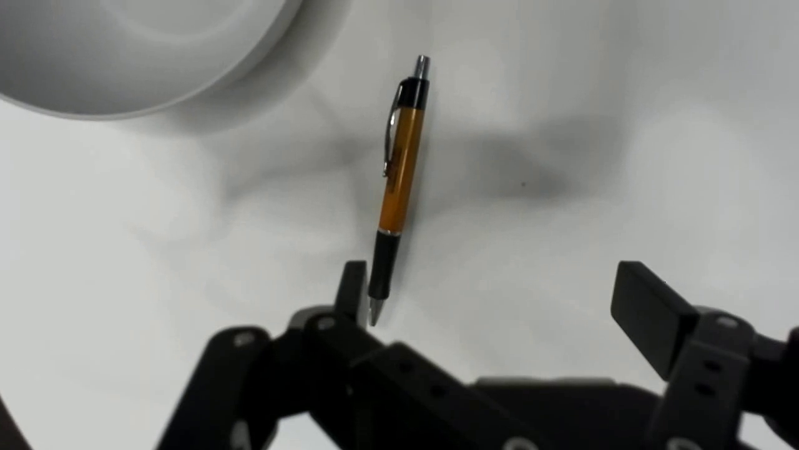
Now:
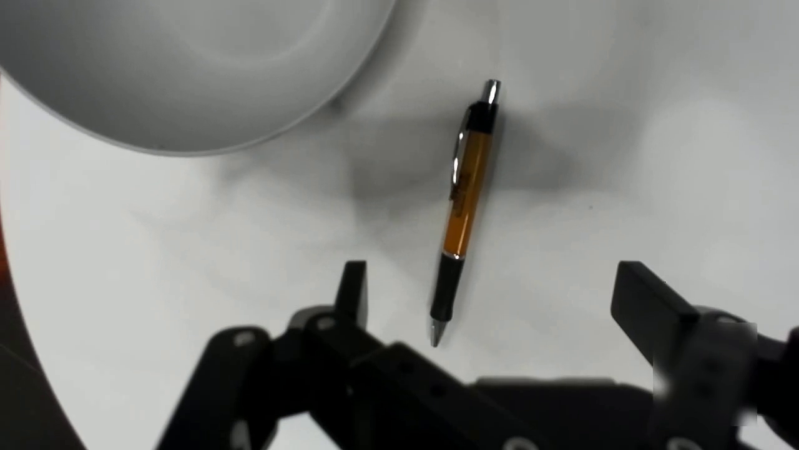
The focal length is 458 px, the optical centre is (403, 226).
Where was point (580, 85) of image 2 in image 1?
[508, 63]
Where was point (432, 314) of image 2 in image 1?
[369, 293]
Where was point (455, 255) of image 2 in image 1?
[388, 230]
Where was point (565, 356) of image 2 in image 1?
[504, 335]
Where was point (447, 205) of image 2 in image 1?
[384, 184]
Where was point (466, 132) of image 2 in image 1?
[398, 110]
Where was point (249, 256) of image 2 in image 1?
[188, 235]
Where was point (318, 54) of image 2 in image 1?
[250, 30]
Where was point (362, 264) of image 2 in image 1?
on the gripper
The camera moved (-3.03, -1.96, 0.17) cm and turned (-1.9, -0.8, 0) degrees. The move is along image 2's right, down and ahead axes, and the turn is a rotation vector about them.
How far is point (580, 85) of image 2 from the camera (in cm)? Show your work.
In image 1: (508, 63)
Lens distortion: small
With the camera's turn undone = (508, 63) rotated by (1.9, 0.8, 0) degrees = (516, 45)
Shift in x = 516 - 580 = -64 px
Pixels from centre = 516 - 403 = 113 px
Depth = (focal length * move right - pixels from centre * move ahead) / shift = (458 * (-3.03) - 113 * 0.17) / (-64) = (-1387.74 - 19.21) / (-64) = -1406.95 / (-64) = 22.0 cm
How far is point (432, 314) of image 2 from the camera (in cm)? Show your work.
In image 1: (369, 293)
Lens distortion: small
With the camera's turn undone = (369, 293) rotated by (1.9, 0.8, 0) degrees = (376, 278)
Shift in x = 376 - 432 = -56 px
Pixels from centre = 376 - 403 = -27 px
Depth = (focal length * move right - pixels from centre * move ahead) / shift = (458 * (-3.03) - (-27) * 0.17) / (-56) = (-1387.74 - (-4.59)) / (-56) = -1383.15 / (-56) = 24.7 cm
